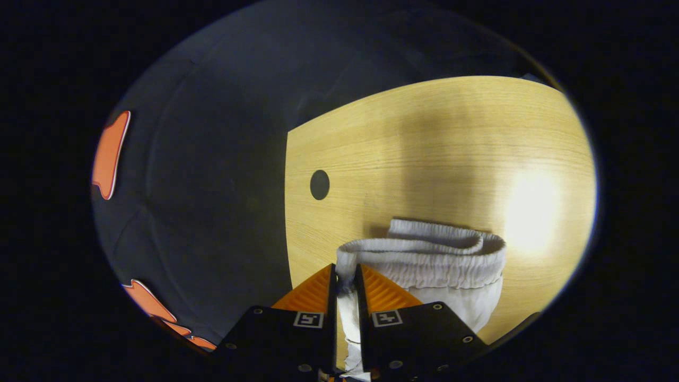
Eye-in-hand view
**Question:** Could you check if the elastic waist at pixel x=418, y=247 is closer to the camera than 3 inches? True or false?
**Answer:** False.

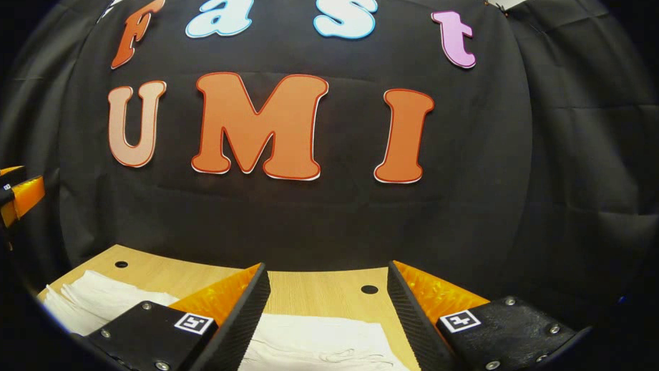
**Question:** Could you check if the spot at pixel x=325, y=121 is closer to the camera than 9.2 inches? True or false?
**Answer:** False.

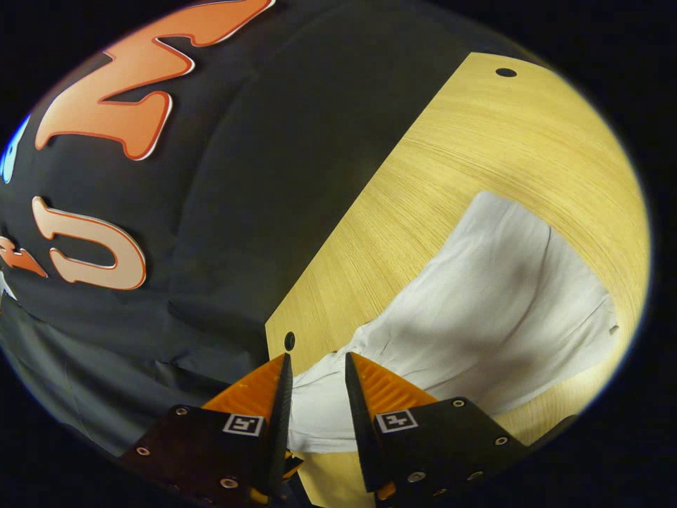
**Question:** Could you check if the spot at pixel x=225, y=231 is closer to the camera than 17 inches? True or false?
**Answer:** True.

